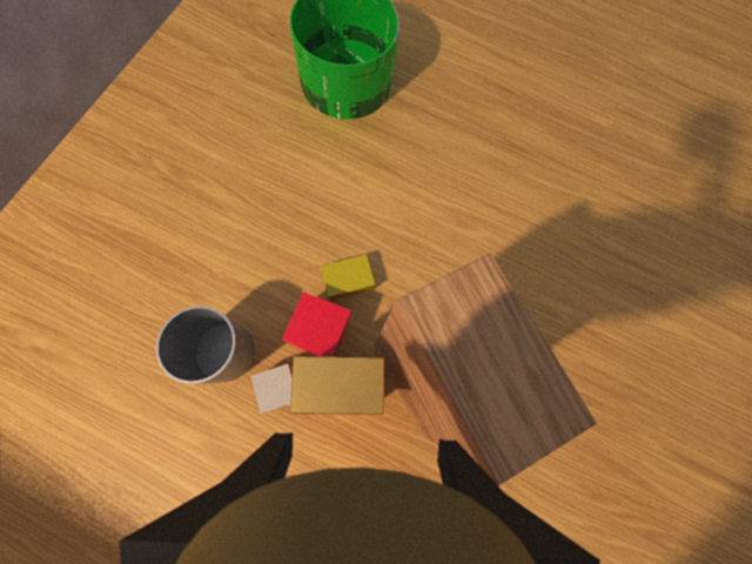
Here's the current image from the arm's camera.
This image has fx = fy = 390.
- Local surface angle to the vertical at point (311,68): 0°
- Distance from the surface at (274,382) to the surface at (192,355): 86 mm
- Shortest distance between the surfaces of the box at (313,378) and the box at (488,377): 10 mm
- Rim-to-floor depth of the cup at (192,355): 69 mm
